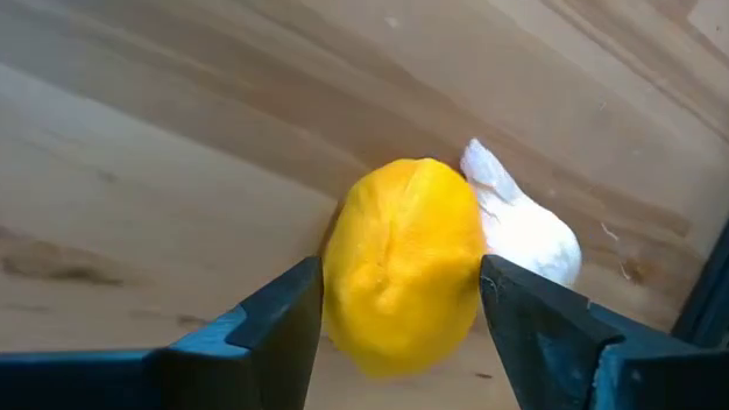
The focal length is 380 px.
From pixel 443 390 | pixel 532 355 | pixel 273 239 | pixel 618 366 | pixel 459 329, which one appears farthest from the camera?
pixel 443 390

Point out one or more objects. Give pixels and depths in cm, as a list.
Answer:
- garlic bulb [523,224]: 12.7 cm

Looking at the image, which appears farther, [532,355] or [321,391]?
[321,391]

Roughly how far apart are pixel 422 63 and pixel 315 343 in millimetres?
100

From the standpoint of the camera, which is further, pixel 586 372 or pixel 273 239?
pixel 273 239

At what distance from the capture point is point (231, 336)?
61 mm

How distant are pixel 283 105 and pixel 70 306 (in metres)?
0.09

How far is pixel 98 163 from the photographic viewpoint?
114 millimetres

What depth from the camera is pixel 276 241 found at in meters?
0.13

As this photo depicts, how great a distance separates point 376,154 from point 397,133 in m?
0.01

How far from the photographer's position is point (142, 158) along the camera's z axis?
11.7 cm

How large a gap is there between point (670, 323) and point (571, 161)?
0.12m

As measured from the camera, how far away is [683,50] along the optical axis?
165mm

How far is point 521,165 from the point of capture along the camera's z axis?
0.506 ft

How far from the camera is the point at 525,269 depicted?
0.303ft

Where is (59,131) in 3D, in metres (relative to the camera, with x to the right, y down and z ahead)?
(-0.088, -0.021, 0.110)

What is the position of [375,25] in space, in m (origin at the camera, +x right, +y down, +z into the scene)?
(0.004, -0.061, 0.128)

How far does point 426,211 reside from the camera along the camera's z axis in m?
0.10
